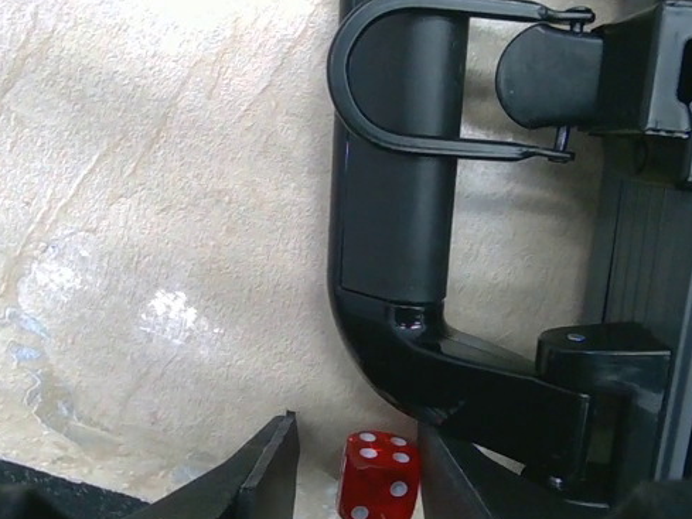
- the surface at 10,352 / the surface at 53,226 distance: 3 cm
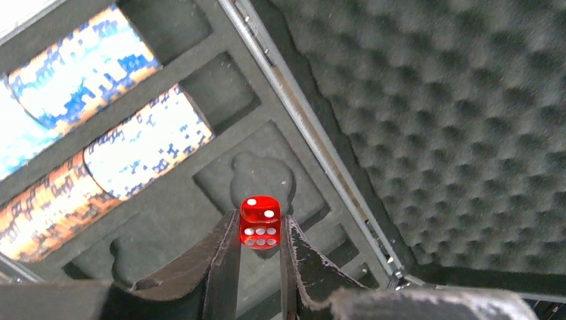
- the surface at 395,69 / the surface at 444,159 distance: 7 cm
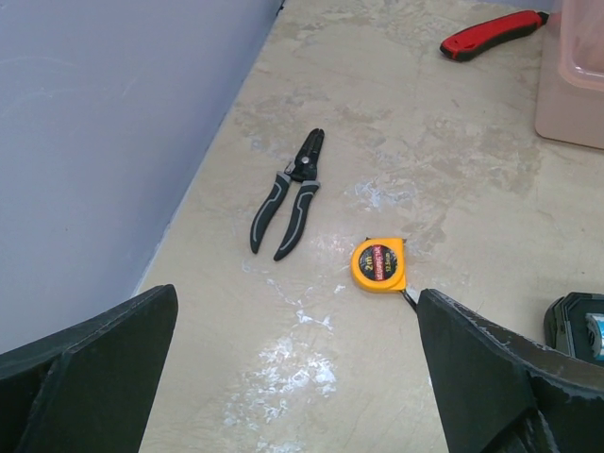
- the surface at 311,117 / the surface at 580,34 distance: 30 cm
